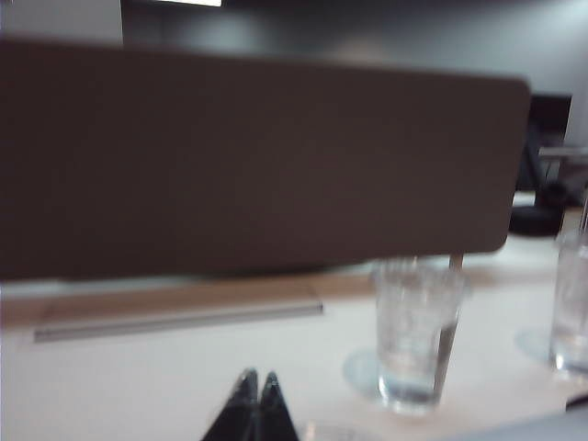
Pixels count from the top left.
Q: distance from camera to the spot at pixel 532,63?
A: About 3.505 meters from the camera.
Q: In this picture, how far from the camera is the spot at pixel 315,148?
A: About 0.661 meters.
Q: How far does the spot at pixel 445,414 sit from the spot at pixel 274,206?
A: Approximately 0.392 meters.
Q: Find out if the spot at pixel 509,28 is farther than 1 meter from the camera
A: Yes
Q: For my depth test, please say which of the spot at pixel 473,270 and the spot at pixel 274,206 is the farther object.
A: My answer is the spot at pixel 473,270.
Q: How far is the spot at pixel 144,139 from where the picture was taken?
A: The spot at pixel 144,139 sits about 0.598 meters away.
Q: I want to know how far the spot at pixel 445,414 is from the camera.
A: Close to 0.406 meters.
